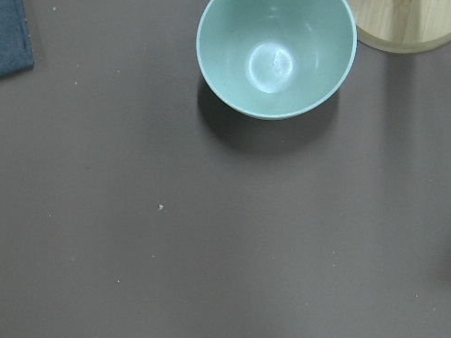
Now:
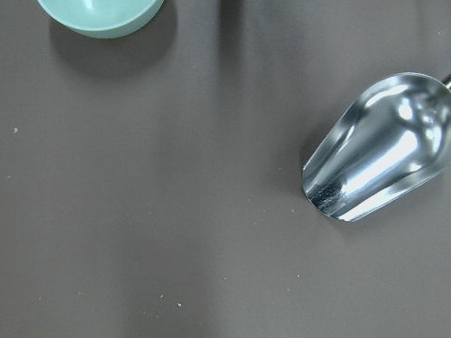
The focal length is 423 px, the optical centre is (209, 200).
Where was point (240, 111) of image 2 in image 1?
[408, 199]
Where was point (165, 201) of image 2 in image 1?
[324, 292]
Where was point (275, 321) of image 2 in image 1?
out of view
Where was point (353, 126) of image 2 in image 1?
out of view
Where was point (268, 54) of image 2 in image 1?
[440, 137]
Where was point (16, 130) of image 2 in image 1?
[162, 206]
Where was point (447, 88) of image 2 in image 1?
out of view
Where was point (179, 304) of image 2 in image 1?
out of view
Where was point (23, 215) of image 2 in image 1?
[170, 298]
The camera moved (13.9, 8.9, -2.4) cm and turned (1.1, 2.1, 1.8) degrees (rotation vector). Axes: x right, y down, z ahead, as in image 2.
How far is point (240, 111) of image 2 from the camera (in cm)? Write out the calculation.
Match in image 1: (408, 199)
Lens distortion: small
Corrected for the turn = (408, 199) rotated by (-1.1, -2.1, -1.8) degrees = (389, 201)
Shift in x = 389 − 240 = 149 px
Pixels from centre = 389 − 209 = 180 px
Depth = (focal length × move right − pixels from centre × move ahead) ÷ shift = (423 × 13.9 − 180 × (-2.4)) ÷ 149 = (5879.7 − (-432)) ÷ 149 = 6311.7 ÷ 149 = 42.4 cm
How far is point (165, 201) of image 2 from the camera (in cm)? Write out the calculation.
Match in image 1: (324, 292)
Lens distortion: small
Corrected for the turn = (324, 292) rotated by (-1.1, -2.1, -1.8) degrees = (311, 296)
Shift in x = 311 − 165 = 146 px
Pixels from centre = 311 − 209 = 102 px
Depth = (focal length × move right − pixels from centre × move ahead) ÷ shift = (423 × 13.9 − 102 × (-2.4)) ÷ 146 = (5879.7 − (-244.8)) ÷ 146 = 6124.5 ÷ 146 = 41.9 cm
